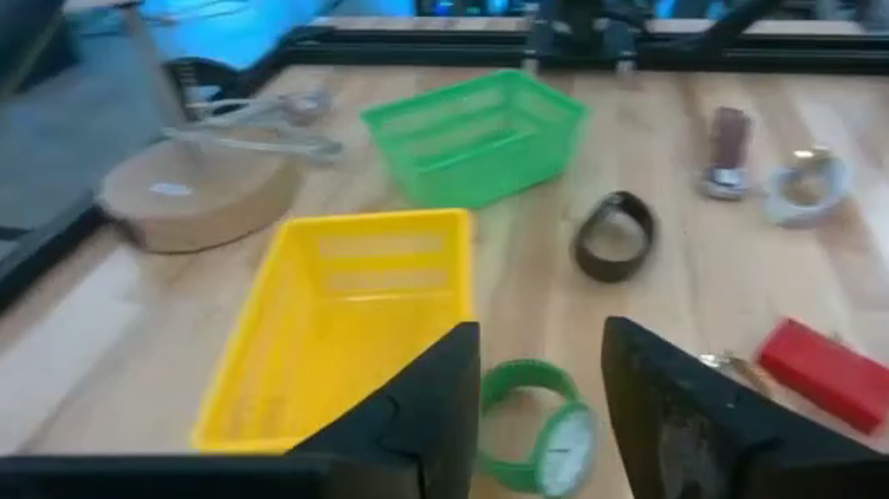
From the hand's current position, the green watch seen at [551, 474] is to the right.
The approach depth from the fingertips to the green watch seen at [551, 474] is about 3.4 in.
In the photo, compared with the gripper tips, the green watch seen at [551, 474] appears lower.
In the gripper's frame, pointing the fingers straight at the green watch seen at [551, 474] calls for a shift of 0.5 in right and 4.5 in down.
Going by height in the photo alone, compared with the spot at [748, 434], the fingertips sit higher.
